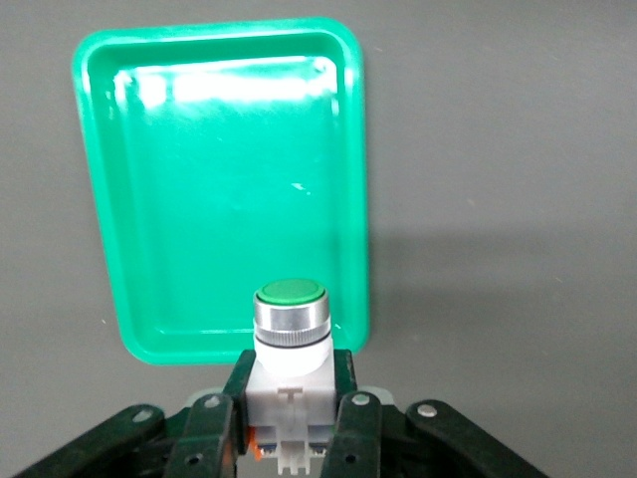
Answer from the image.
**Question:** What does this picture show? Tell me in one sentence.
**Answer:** A black gripper holds a push button with a green top and a white body near an empty green tray on a grey surface.

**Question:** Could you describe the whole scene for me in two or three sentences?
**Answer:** An empty, shiny green tray with rounded corners lies on a plain grey surface, with bright light reflecting off its far end. In front of it, black gripper fingers hold a part with a green top, a silver metal ring and a white body. A soft shadow falls across the surface to the right.

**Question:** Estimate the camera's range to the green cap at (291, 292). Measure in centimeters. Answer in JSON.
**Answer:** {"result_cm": 14.7}

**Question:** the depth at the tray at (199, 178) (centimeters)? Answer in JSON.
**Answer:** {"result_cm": 39.4}

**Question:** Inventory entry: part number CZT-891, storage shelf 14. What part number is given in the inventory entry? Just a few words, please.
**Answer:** Part number CZT-891

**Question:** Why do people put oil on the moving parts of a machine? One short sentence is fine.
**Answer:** Oil reduces friction and wear between the moving parts.

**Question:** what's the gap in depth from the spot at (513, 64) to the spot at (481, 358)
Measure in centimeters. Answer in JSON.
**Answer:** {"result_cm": 7.4}

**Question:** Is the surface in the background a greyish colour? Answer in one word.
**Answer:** Yes

